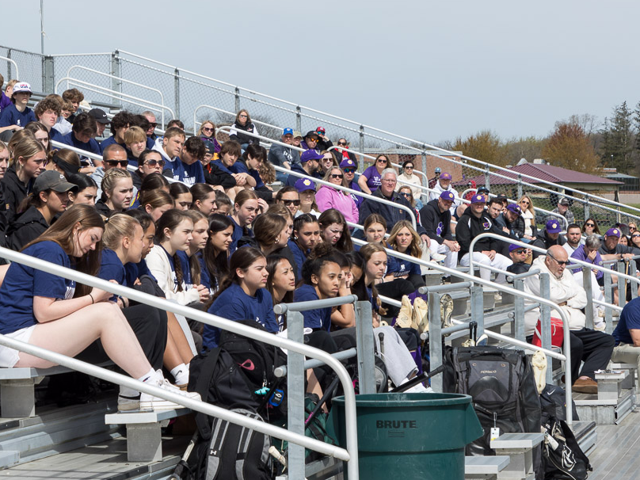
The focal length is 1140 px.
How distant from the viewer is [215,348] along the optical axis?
616cm

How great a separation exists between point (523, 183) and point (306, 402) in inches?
805

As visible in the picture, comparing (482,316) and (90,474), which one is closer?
(90,474)

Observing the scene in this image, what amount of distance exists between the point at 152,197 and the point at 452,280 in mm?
6779

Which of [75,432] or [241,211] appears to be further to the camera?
[241,211]

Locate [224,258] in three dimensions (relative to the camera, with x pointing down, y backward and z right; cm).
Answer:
(15, -920, -77)

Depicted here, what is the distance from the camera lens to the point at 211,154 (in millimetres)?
16071

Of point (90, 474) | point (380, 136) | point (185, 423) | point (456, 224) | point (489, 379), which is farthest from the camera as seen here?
point (380, 136)

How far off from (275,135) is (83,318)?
1785 cm

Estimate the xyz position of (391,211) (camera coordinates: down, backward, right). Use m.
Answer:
(-0.42, -16.69, 1.03)

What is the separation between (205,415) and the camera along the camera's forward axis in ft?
19.4

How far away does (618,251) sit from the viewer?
23.4 m

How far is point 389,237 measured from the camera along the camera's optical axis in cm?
1265

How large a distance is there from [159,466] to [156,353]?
2.62ft

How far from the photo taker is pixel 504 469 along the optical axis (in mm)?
8653

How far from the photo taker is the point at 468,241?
56.0 feet

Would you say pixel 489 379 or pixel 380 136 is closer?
pixel 489 379

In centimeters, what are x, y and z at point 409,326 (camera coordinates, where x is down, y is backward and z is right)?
(70, -934, 71)

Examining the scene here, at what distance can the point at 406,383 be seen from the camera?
6.81 m

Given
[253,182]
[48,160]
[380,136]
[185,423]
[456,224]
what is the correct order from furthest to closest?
[380,136], [456,224], [253,182], [48,160], [185,423]

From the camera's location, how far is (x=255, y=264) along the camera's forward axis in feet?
22.9

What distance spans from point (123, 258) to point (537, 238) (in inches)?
581

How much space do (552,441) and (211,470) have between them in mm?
4067
